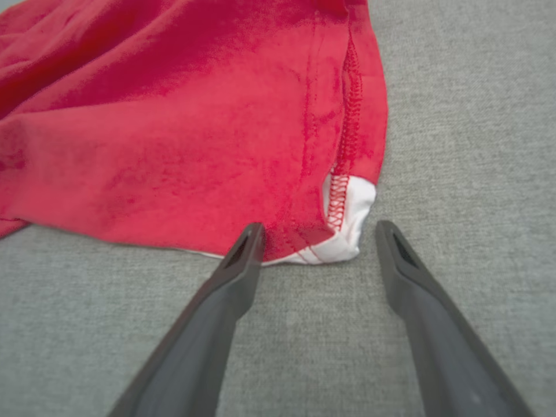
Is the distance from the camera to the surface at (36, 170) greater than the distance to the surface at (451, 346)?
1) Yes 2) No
1) Yes
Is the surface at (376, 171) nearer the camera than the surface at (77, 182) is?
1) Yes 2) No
1) Yes
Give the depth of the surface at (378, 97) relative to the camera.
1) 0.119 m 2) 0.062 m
1) 0.119 m
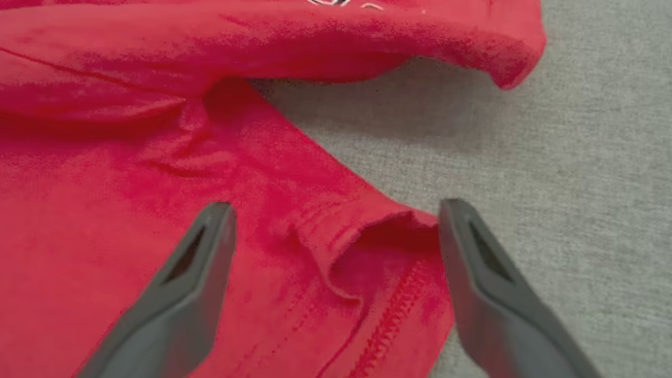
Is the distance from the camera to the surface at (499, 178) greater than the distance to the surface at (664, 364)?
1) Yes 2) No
1) Yes
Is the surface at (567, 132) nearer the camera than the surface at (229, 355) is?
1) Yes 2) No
2) No
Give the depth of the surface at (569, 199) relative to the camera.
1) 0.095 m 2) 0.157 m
2) 0.157 m
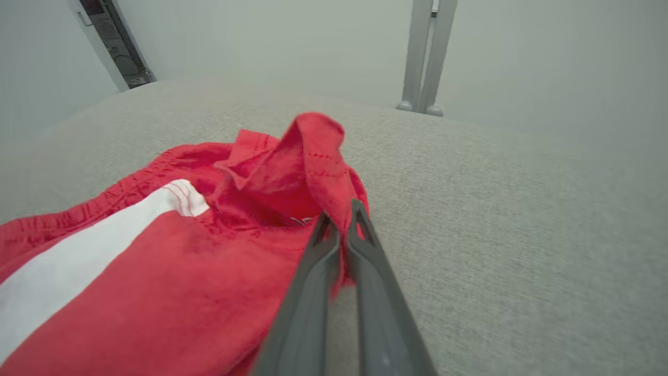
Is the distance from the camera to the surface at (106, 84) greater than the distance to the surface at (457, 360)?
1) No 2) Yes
2) Yes
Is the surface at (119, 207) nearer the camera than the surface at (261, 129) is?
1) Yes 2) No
1) Yes
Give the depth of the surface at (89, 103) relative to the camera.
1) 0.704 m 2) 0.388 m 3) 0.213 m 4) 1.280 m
1) 0.704 m
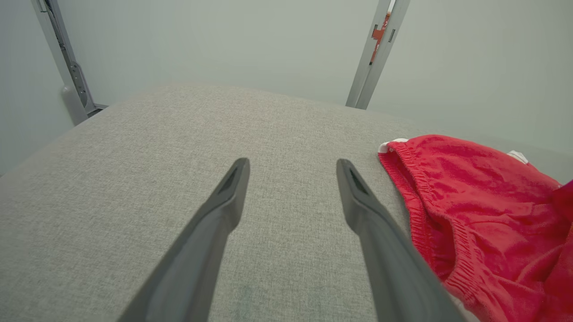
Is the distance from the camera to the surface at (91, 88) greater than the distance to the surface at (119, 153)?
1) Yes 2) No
1) Yes
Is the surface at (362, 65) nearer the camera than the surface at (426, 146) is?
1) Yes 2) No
2) No
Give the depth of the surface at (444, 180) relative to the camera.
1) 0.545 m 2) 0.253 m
2) 0.253 m
